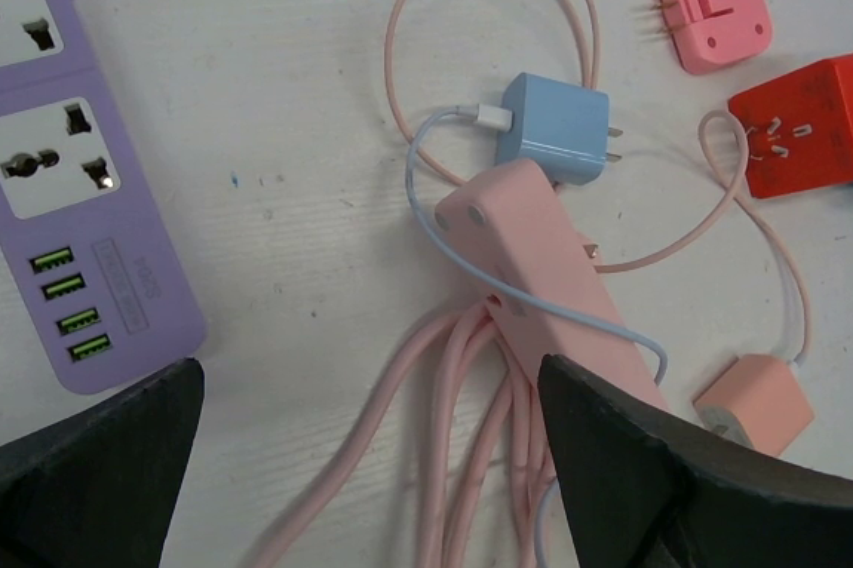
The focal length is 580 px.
Query: With fake shallow focus locked on the nearest part of the scene, which of the pink power strip at (x=505, y=220) or the red cube socket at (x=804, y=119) would look crisper?
Result: The pink power strip.
Query: Which way does the red cube socket slide in the picture if it's pulled away from the pink power strip at (x=505, y=220), right or left?
Result: Right.
Query: A scan reads the image's pixels row by row starting from the top. Which does it reach first, the red cube socket or the purple power strip at (x=113, y=235)?
Result: The red cube socket.
Query: Counting pixel columns from the left edge, does the red cube socket sit in a higher-numbered column than the pink power strip at (x=505, y=220)?
Result: Yes.
Query: For which would a laser rangefinder at the camera measure a longer light flight time: the red cube socket or the pink power strip at (x=505, y=220)?
Result: The red cube socket.
Query: When a scanner sweeps this picture from top to bottom, does it reach the red cube socket later than the pink power strip at (x=505, y=220)?
Result: No.
